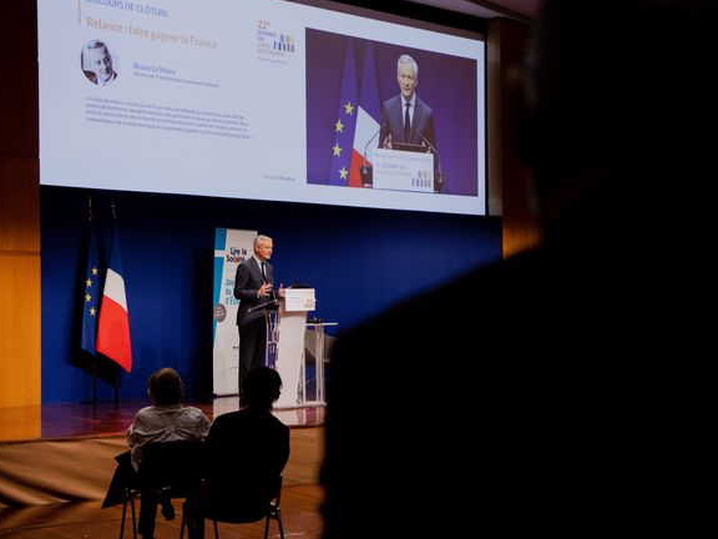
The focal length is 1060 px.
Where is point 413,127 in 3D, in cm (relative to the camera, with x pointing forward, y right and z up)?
(1092, 55, 145)

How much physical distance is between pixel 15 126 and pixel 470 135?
5.00 metres

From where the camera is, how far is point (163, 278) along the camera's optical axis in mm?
9830

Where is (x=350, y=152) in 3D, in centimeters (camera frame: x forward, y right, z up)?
(1045, -8, 114)

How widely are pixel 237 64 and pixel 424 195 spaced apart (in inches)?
98.1

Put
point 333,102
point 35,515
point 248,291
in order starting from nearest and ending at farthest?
point 35,515, point 248,291, point 333,102

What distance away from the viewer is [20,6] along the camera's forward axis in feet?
27.7

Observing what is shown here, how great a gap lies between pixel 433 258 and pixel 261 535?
21.4 ft

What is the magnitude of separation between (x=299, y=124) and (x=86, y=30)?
2.25m

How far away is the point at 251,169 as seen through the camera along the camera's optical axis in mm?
9625

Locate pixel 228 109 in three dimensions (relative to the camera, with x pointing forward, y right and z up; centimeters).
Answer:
(946, -116, 143)

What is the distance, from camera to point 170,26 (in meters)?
9.08

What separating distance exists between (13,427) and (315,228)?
4685mm

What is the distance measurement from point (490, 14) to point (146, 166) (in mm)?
4640

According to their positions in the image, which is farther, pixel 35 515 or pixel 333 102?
pixel 333 102

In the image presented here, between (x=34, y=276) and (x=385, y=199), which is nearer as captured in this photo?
(x=34, y=276)

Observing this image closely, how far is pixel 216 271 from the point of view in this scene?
9563 millimetres

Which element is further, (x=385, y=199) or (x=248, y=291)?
(x=385, y=199)

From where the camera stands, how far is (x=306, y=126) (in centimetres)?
1008

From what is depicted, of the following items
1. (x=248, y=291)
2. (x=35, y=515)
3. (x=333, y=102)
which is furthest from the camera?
(x=333, y=102)

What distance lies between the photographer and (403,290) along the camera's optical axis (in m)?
11.7

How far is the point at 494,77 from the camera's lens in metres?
11.7

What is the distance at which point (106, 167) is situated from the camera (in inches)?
341
